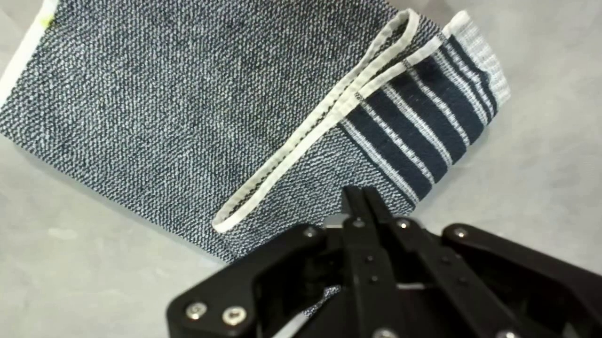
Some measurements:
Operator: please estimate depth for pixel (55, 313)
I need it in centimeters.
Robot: About 31.1 cm
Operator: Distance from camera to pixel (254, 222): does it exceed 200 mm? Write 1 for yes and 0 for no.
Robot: 1
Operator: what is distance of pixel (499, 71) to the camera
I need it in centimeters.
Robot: About 27.1 cm
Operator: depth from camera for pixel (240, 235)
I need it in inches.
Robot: About 10.5 in
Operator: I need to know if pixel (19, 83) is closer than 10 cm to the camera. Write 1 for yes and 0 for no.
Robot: 0
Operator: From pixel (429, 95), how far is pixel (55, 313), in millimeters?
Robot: About 372 mm
